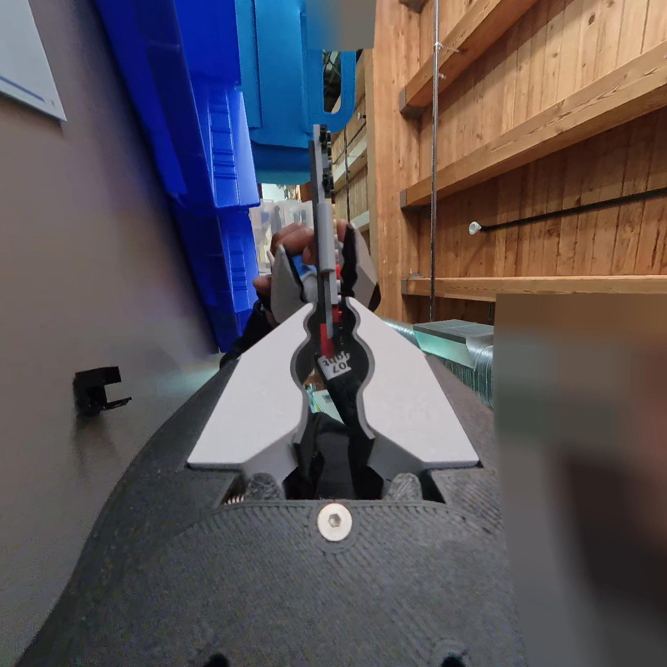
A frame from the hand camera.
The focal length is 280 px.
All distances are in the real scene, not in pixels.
How far is the spot at pixel (189, 296) located from the spot at pixel (659, 6)?

122.9 inches

how far away is the spot at pixel (320, 326) from the spot at pixel (258, 130)

22.3 inches

Depth check: is the spot at pixel (659, 6) in front of the spot at pixel (278, 148) from the camera's point of view? Write 1 for yes and 0 for no.

0

What's the camera depth reading for the spot at pixel (477, 385)?

84.4 inches

Give me the depth of the spot at pixel (378, 104).

144.4 inches

What is the depth value of the spot at pixel (258, 130)?

21.2 inches

Nearer to camera: the spot at pixel (189, 296), or the spot at pixel (320, 326)?

The spot at pixel (320, 326)

How far is the spot at pixel (278, 148) away from the spot at pixel (378, 104)?

162.3 inches

